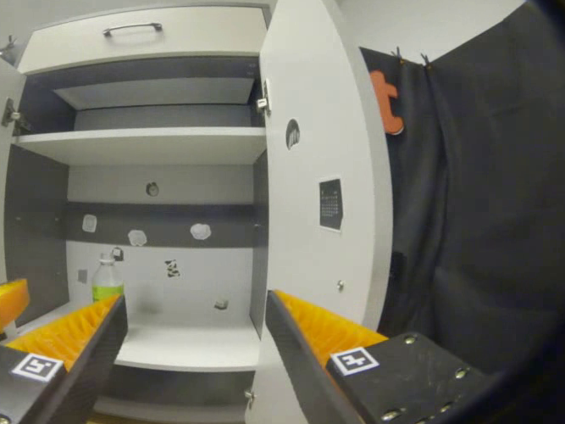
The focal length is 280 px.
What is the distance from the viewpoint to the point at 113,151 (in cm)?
44.4

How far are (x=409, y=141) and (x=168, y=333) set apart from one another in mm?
1021

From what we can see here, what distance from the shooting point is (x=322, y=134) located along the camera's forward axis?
227 millimetres

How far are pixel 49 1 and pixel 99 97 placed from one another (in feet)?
5.43

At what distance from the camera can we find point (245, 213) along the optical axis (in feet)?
2.23

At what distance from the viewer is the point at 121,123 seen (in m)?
0.58

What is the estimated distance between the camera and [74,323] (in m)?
0.09

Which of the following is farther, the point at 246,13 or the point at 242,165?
the point at 242,165

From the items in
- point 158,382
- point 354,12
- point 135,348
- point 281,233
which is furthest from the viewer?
point 354,12

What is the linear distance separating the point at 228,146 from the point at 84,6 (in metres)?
1.98

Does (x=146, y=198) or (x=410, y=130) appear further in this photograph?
(x=410, y=130)

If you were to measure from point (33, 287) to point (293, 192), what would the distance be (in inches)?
22.70

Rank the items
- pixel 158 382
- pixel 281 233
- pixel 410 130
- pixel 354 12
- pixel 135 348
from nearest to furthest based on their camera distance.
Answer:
pixel 281 233 < pixel 135 348 < pixel 158 382 < pixel 410 130 < pixel 354 12

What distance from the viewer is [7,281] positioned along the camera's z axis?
28.6 cm

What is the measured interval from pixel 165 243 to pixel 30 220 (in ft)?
1.11

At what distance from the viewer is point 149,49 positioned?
0.35 meters

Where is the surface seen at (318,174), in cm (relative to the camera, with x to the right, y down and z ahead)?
(3.3, -3.7, 24.0)

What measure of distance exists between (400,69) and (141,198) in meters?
1.14

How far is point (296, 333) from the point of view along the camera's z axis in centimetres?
11.3

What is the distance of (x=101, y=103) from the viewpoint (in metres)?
0.52

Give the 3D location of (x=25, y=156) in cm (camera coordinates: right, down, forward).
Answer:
(-49.2, -11.6, 34.1)

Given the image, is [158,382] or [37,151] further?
[158,382]

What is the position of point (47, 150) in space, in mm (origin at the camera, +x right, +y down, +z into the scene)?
(-462, -135, 378)
